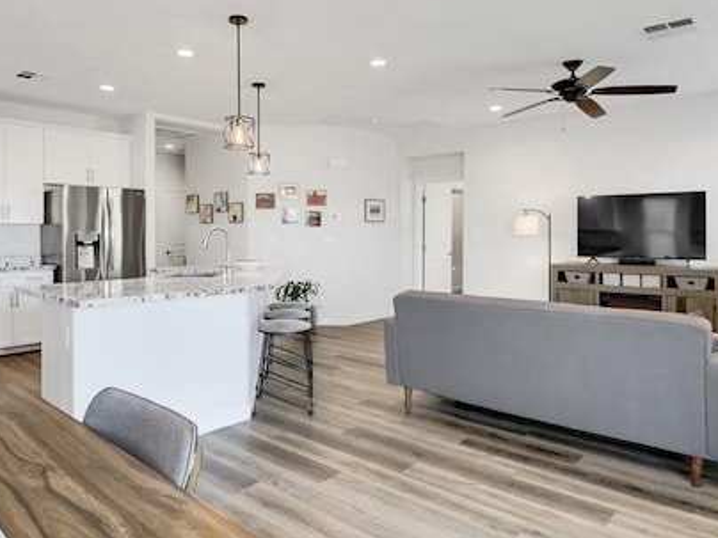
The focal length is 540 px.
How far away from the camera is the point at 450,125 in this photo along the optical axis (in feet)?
24.1

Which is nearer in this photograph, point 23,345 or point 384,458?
point 384,458

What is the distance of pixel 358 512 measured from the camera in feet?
8.50

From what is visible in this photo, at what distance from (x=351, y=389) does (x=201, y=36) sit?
2.97 m

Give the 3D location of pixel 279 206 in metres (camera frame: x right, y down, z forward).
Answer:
(-1.08, -0.85, 7.28)

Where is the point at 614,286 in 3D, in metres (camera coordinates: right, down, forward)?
(2.75, 0.18, 6.00)

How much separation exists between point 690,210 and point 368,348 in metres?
3.68

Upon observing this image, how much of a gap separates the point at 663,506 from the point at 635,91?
306cm

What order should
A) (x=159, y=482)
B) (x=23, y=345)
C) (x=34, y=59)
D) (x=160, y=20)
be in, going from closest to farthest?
(x=159, y=482) → (x=160, y=20) → (x=34, y=59) → (x=23, y=345)

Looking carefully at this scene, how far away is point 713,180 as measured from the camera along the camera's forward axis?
5.75 metres

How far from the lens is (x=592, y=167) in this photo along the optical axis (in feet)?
21.4

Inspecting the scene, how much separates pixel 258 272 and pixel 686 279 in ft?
14.1

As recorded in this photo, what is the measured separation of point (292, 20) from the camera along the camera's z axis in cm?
357

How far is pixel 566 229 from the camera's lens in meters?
6.74

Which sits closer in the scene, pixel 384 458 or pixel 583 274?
pixel 384 458

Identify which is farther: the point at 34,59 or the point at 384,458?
the point at 34,59

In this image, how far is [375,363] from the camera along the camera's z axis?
5416mm

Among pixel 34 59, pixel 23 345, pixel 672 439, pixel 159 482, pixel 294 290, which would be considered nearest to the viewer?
pixel 159 482

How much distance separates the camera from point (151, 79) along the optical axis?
4921 millimetres

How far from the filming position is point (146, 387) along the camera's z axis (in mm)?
3243

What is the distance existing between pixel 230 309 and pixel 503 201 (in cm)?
473

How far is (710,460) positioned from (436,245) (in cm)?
606

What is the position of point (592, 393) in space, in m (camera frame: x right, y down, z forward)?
(1.29, 0.68, 3.11)
